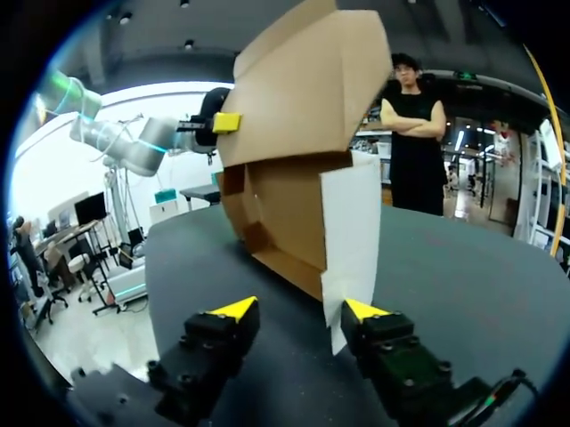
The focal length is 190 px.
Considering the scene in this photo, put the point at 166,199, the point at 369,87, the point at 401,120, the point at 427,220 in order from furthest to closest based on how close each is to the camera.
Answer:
the point at 166,199, the point at 401,120, the point at 427,220, the point at 369,87

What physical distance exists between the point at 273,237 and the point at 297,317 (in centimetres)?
14.7

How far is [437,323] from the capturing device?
0.126 m

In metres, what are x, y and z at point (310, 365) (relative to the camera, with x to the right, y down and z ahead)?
(0.009, 0.103, 0.113)

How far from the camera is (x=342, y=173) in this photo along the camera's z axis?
0.293ft

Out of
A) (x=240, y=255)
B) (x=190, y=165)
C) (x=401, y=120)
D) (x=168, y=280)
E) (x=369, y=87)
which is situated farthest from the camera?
(x=190, y=165)

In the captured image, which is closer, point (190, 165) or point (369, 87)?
point (369, 87)

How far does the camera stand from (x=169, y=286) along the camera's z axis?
206 mm

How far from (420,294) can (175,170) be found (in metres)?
3.122

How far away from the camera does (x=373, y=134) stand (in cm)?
228.8

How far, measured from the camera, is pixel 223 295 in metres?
0.197

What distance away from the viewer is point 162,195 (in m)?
2.109

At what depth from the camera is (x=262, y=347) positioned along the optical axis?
0.429 ft

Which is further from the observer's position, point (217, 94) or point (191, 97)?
point (191, 97)

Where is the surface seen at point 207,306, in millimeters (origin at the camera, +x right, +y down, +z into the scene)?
(-101, 86, 177)

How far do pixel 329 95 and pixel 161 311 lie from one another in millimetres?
262

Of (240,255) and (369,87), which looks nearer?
(369,87)

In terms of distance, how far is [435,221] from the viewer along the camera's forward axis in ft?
1.375

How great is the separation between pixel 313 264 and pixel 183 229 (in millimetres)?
391

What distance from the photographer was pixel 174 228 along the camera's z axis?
1.485 feet

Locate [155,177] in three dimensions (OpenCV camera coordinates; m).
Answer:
(-2.141, -0.771, 2.122)

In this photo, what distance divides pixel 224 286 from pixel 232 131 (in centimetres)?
19.2

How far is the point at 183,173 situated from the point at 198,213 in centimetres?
244.9
